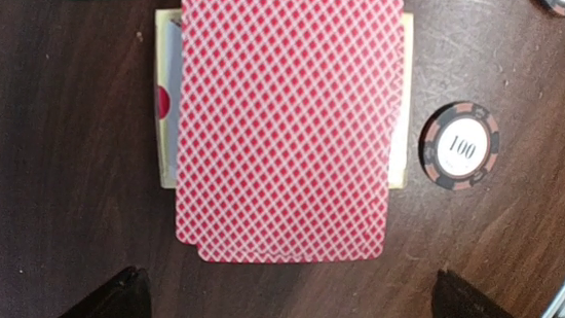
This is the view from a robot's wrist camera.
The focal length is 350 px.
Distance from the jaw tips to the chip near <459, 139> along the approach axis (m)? About 0.058 m.
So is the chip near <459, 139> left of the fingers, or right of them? Right.
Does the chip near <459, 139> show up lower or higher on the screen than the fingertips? Higher.
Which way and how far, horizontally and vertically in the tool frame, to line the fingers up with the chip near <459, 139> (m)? 0.074 m right and 0.020 m up.
